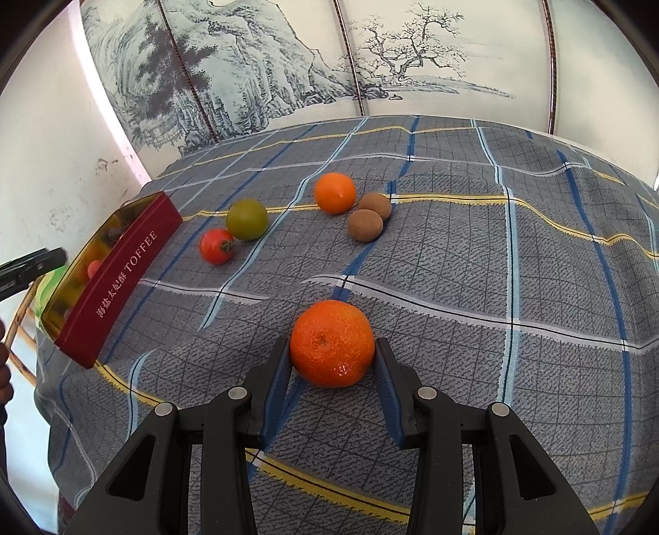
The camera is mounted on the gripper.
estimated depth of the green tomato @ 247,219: 19.9 cm.
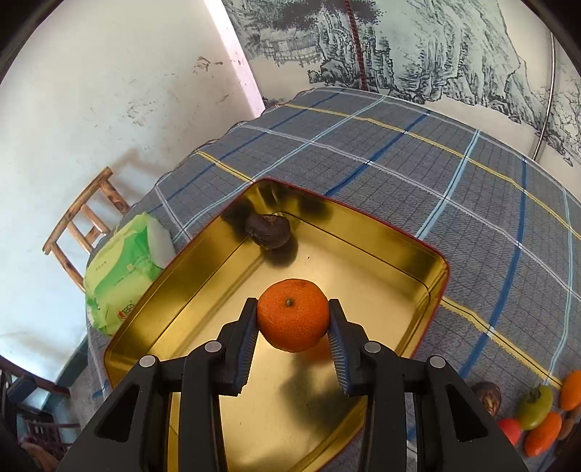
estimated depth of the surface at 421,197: 20.5 cm.
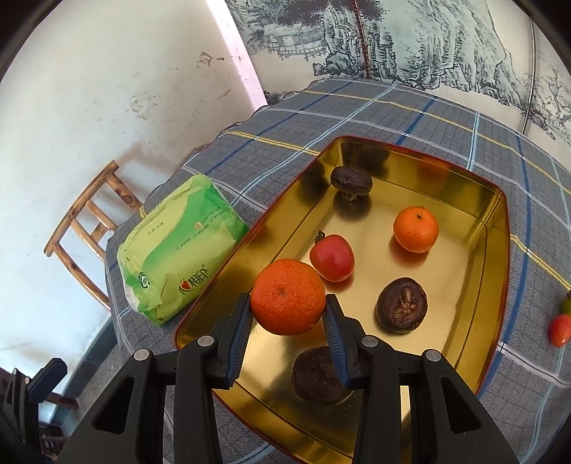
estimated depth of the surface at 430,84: 38.3 cm.
